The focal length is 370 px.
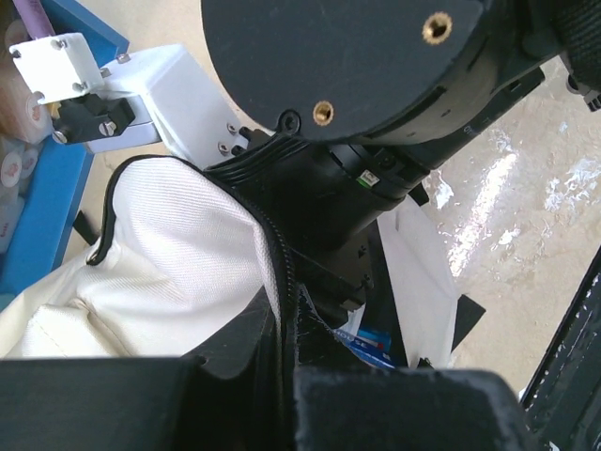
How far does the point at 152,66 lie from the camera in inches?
5.65

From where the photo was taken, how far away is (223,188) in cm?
14.9

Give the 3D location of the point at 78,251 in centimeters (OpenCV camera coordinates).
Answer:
(-25.6, 2.6, 40.7)

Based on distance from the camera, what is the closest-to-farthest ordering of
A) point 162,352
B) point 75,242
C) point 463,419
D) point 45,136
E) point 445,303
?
point 463,419, point 162,352, point 445,303, point 45,136, point 75,242

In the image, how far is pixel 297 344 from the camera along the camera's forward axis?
83mm

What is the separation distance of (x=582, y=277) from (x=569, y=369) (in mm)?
82

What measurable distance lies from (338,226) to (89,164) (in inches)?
14.11

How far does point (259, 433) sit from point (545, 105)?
37.1 centimetres

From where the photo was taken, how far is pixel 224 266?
0.528 feet

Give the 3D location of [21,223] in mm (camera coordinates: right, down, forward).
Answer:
(-318, -6, 404)

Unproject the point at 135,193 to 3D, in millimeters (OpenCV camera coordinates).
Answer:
(-74, -15, 158)

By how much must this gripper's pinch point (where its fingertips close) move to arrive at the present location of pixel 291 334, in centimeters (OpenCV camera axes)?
(0.5, 0.1, -5.9)

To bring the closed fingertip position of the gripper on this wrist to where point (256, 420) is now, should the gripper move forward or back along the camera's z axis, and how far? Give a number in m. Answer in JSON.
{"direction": "back", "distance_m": 0.088}

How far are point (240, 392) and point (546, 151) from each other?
36.8cm

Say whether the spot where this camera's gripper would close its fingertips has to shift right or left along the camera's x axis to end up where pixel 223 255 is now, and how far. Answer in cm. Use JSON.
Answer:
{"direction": "left", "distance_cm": 2.8}

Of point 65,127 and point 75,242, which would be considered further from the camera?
point 75,242

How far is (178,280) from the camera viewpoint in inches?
6.72

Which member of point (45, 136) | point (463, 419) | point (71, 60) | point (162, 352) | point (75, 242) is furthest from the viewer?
point (75, 242)

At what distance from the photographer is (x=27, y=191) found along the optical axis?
0.401m

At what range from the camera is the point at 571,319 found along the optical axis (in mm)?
321

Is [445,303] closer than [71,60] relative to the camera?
No

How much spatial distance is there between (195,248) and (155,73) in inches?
2.85

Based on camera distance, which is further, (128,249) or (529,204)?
(529,204)

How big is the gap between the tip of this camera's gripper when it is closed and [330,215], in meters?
0.035

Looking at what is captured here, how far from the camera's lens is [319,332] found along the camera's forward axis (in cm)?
9.1

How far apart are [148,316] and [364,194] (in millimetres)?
125

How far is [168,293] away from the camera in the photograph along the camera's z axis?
17.9cm
